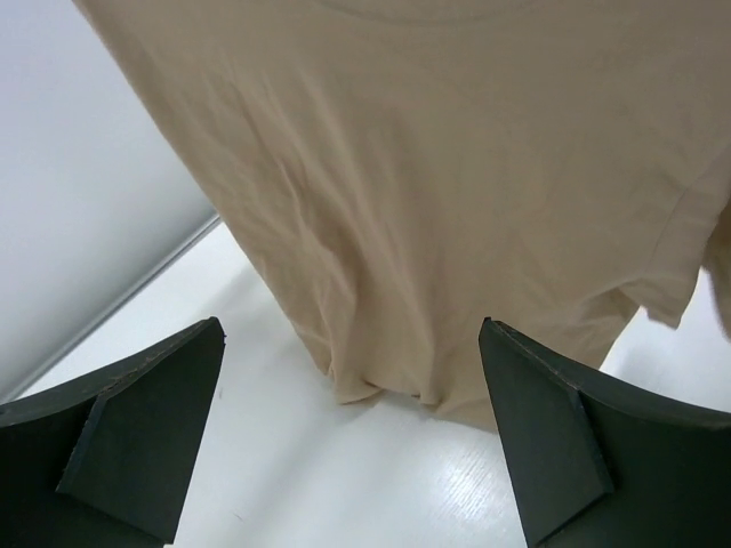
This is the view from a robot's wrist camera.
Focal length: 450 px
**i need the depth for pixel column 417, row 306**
372 mm.

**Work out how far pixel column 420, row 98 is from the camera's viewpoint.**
266 mm.

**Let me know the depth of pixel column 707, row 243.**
281 mm.

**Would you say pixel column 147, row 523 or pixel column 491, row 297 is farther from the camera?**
Pixel column 491, row 297.

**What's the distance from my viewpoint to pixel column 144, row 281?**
696 mm.

